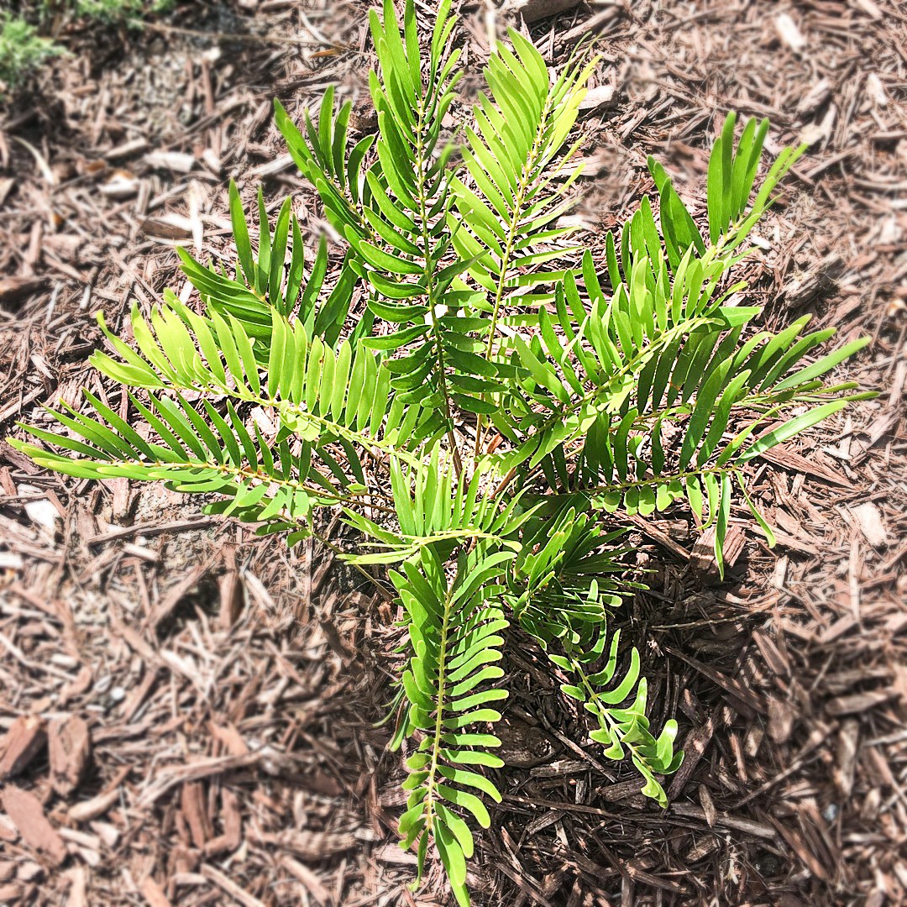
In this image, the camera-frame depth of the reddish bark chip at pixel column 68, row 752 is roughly 83.0 centimetres.
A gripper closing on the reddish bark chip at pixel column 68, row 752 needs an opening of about 2.8 centimetres.
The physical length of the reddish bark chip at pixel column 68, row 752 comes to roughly 5.5 centimetres.
